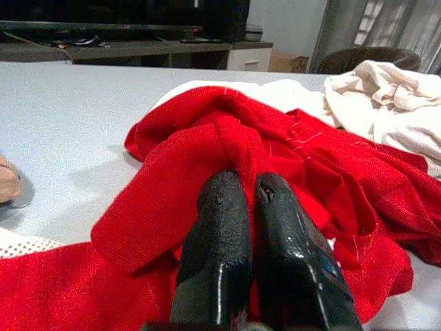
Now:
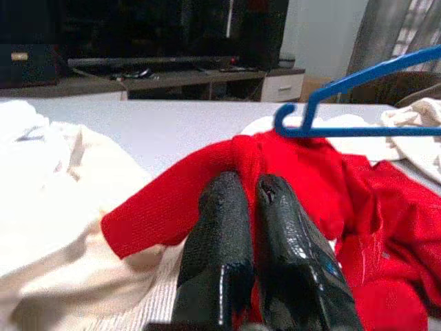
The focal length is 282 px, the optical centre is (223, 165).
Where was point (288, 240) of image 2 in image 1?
on the gripper
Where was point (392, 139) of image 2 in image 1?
[329, 106]
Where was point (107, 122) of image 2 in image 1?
[4, 84]
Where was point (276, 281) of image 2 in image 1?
on the gripper
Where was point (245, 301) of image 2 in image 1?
on the gripper
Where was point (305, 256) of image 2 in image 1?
on the gripper
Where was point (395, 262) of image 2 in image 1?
hidden
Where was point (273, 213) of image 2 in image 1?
on the gripper
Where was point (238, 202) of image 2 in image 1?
on the gripper
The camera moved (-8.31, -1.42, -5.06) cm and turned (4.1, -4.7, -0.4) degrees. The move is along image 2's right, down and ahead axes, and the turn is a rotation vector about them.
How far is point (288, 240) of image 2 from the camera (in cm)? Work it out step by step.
In image 1: it moves with the camera, so can't triangulate
Estimated depth ≈ 6.3 cm
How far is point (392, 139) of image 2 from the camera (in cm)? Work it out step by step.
In image 1: (329, 106)
Lens distortion: small
Without the rotation = (329, 106) rotated by (-4.1, 4.7, 0.4) degrees = (355, 126)
Parallax in x = 355 - 392 = -37 px
Pixels from centre = 355 - 223 = 132 px
Depth = (focal length * move right - pixels from centre * move ahead) / parallax = (282 * (-8.31) - 132 * (-5.06)) / (-37) = (-2343.42 - (-667.92)) / (-37) = -1675.5 / (-37) = 45.3 cm
